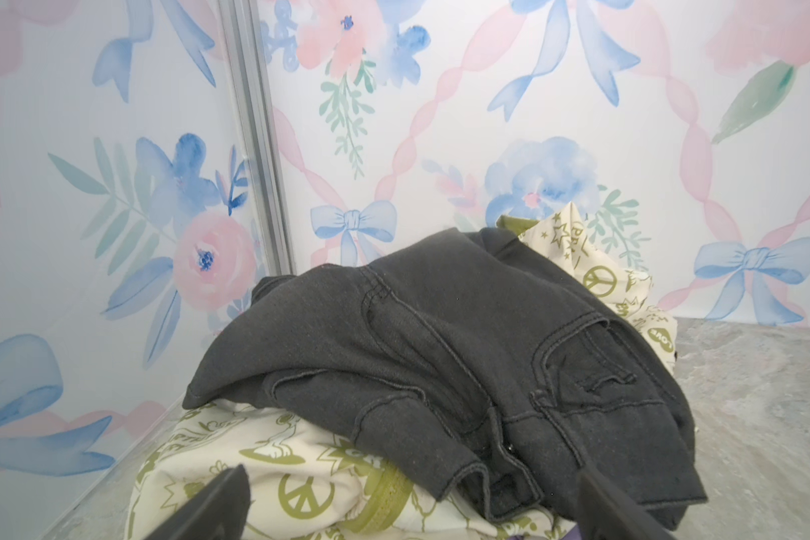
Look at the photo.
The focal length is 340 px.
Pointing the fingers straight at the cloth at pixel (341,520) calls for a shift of 0.034 metres to the left and 0.093 metres down.
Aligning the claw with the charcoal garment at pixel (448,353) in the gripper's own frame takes 0.026 metres to the right and 0.038 metres down.
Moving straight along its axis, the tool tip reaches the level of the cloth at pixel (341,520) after 0.047 metres.
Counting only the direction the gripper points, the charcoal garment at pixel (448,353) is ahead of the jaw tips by 0.109 metres.
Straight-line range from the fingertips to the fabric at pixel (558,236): 0.330 metres.
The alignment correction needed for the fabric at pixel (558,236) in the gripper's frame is 0.165 metres to the right and 0.026 metres down.
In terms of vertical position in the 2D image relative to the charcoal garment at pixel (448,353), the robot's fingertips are further down.
